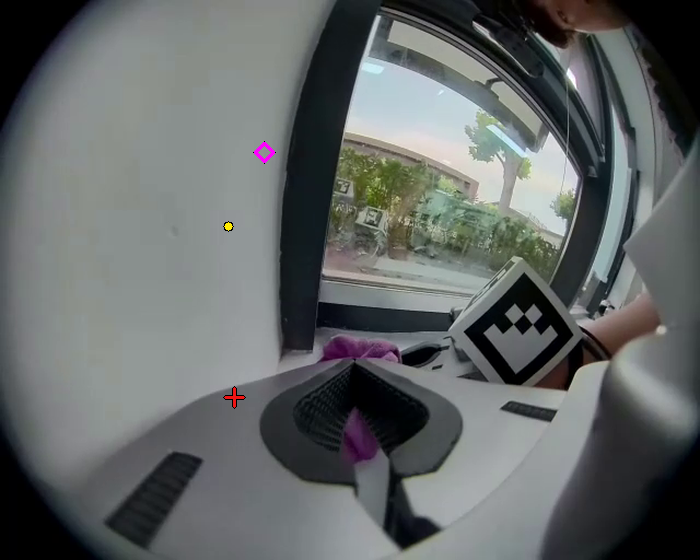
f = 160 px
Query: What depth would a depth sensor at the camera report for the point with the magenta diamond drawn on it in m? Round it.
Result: ~0.08 m
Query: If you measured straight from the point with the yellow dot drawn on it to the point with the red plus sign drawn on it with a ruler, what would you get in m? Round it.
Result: ~0.08 m
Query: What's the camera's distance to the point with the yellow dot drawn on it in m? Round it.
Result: ~0.07 m
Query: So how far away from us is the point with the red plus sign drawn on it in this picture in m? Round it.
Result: ~0.06 m
